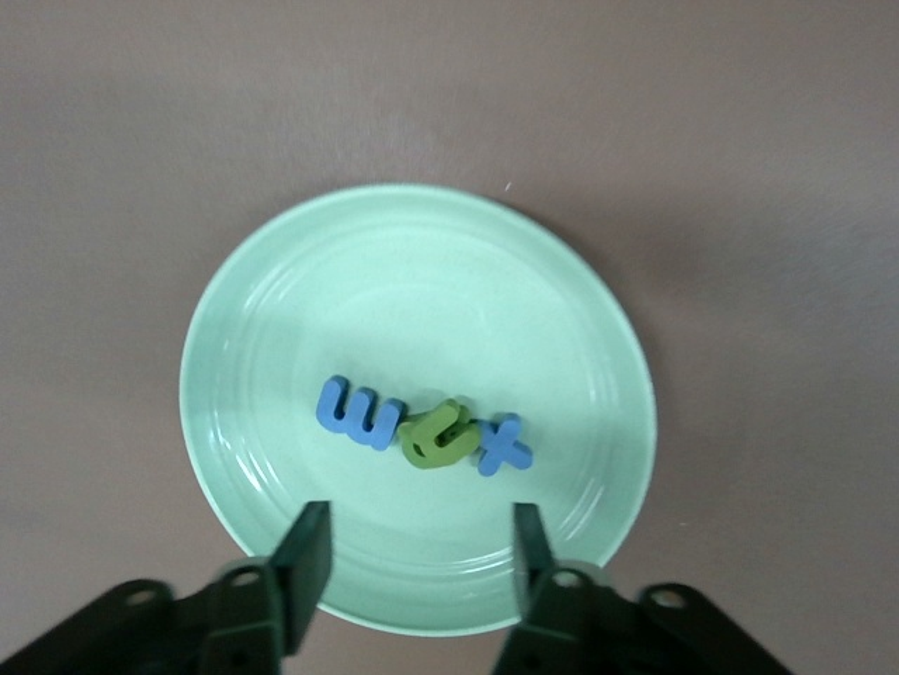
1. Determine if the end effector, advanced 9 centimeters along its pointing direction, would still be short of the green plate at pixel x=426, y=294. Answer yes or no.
No.
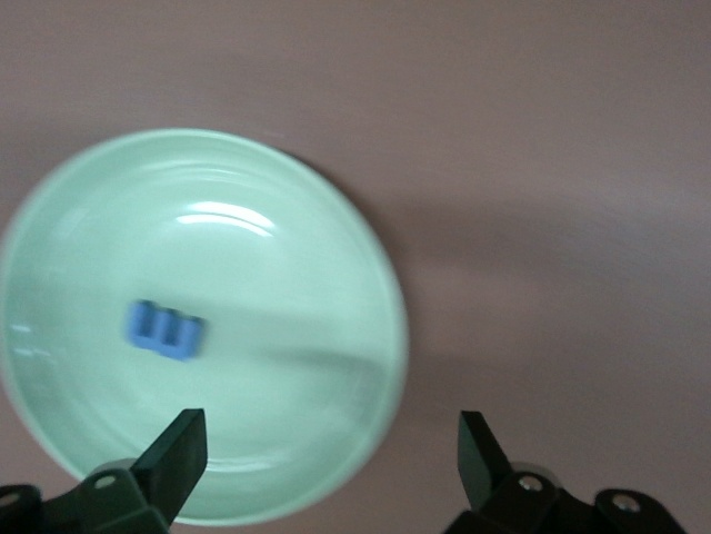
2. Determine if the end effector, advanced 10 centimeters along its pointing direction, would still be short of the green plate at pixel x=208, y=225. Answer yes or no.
No.
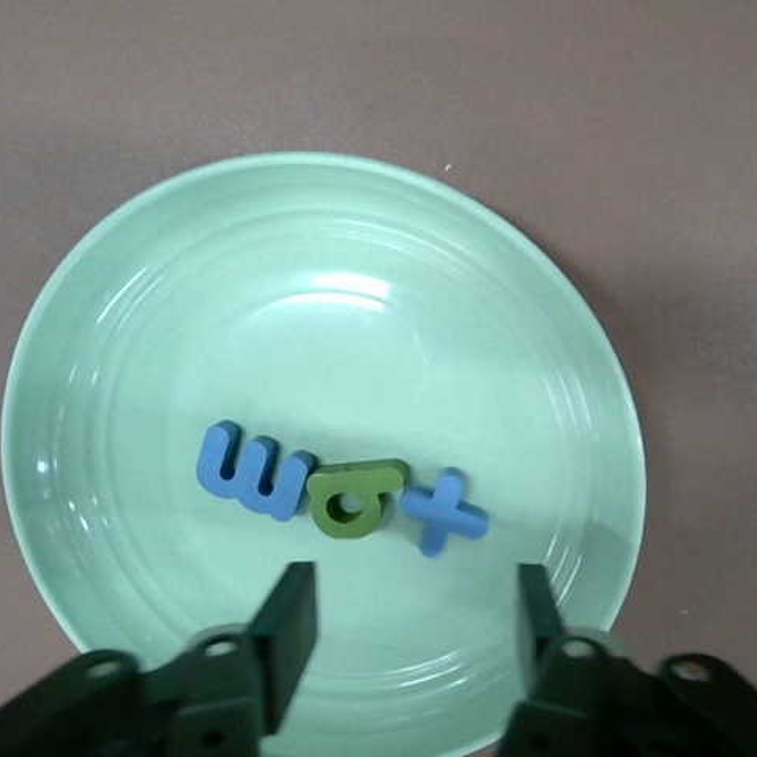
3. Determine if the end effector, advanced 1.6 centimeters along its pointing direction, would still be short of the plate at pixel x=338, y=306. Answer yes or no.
Yes.
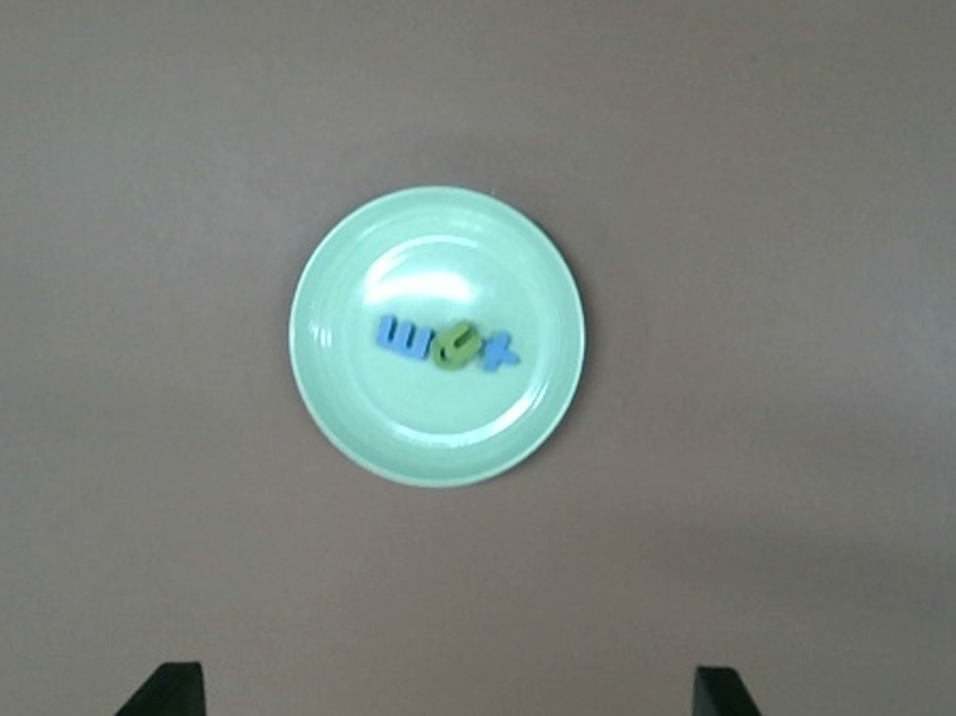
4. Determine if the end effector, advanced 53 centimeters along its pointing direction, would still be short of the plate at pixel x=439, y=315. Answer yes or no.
No.
